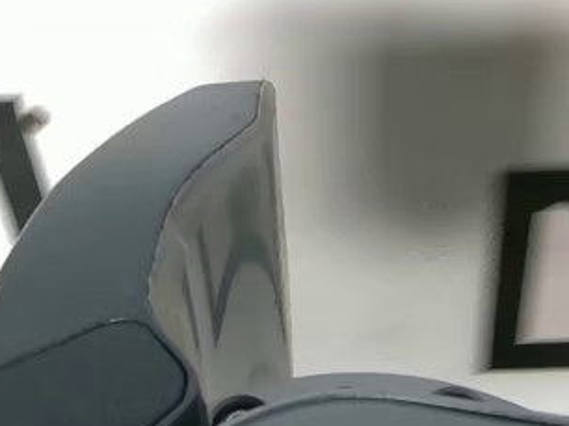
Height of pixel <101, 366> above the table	17.9 cm.
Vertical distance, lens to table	22.8 cm.
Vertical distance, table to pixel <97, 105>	0.0 cm.
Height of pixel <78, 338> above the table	17.5 cm.
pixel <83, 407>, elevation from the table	18.4 cm.
